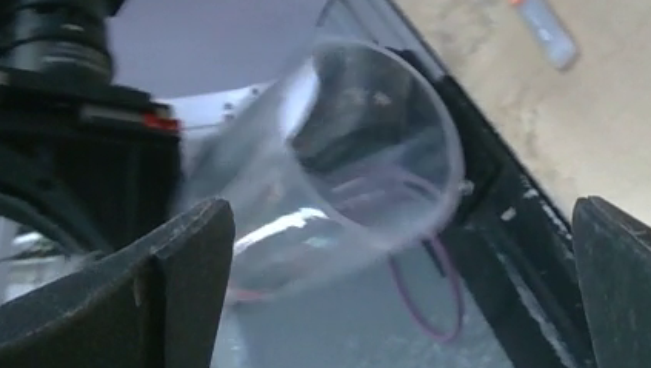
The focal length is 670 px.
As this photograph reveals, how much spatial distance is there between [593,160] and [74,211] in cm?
34.9

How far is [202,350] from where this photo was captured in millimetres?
131

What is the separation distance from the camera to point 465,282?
0.574 m

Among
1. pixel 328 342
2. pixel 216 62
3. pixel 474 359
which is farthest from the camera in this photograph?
pixel 216 62

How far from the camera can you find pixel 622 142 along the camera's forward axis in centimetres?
45.4

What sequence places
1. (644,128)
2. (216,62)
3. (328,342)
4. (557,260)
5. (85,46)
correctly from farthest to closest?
1. (216,62)
2. (328,342)
3. (557,260)
4. (644,128)
5. (85,46)

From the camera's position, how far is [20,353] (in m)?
0.073

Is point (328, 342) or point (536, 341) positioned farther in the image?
point (328, 342)

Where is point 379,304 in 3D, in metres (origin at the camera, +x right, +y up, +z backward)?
(0.056, -0.121, -0.684)

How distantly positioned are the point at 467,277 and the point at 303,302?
0.971 feet

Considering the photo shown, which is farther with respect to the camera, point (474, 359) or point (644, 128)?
point (474, 359)

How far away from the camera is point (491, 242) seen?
55.1 cm

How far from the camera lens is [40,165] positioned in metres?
0.311

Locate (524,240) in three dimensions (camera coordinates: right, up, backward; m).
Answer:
(0.159, -0.046, -0.524)

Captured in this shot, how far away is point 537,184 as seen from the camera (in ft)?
1.710

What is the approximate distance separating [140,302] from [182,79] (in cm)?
78.5

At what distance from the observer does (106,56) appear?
0.359 metres

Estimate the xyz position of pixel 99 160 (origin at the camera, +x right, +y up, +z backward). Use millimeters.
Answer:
(-105, 11, -328)

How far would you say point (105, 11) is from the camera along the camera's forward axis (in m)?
0.381

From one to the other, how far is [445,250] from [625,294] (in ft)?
1.643

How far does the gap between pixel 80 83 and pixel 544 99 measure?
1.157 ft

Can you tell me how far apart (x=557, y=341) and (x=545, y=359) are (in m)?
0.019
